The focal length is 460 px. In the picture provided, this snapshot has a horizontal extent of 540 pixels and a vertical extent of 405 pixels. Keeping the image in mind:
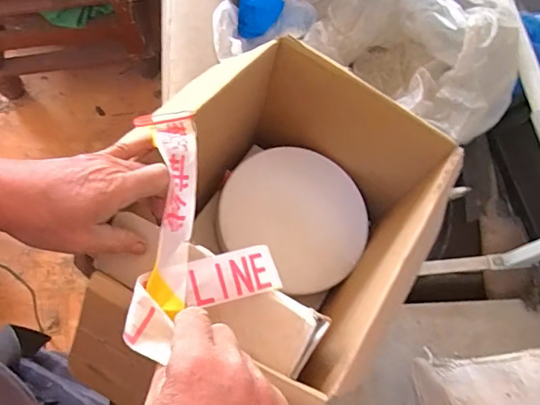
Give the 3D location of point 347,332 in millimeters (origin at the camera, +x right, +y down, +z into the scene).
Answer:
(68, 116, 430)

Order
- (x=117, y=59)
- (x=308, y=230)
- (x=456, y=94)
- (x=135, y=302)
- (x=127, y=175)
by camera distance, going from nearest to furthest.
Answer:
(x=135, y=302), (x=127, y=175), (x=308, y=230), (x=456, y=94), (x=117, y=59)

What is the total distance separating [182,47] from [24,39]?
0.849m

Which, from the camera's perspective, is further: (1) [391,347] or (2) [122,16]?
(2) [122,16]

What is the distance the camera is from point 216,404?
0.253m

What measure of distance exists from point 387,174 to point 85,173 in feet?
1.268

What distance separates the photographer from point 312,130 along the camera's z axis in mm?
624

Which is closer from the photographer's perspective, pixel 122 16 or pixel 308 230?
pixel 308 230

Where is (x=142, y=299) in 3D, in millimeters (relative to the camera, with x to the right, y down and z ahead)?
(-91, 68, 323)

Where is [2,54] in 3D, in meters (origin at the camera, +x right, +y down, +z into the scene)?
(-0.862, -0.477, 1.397)

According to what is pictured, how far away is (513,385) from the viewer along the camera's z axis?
2.067 ft

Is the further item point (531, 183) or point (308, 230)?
point (531, 183)

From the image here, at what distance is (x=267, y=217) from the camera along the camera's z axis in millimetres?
594

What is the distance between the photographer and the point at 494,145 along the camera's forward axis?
863 mm

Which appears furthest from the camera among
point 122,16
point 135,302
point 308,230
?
point 122,16

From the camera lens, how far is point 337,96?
54.5 cm

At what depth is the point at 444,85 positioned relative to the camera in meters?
0.770

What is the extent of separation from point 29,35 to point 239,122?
113.2 centimetres

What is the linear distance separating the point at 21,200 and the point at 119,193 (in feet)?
0.232

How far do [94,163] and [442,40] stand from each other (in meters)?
0.651

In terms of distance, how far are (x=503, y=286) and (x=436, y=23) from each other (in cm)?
46.8

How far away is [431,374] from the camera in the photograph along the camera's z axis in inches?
25.17

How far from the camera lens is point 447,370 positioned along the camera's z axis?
26.39 inches
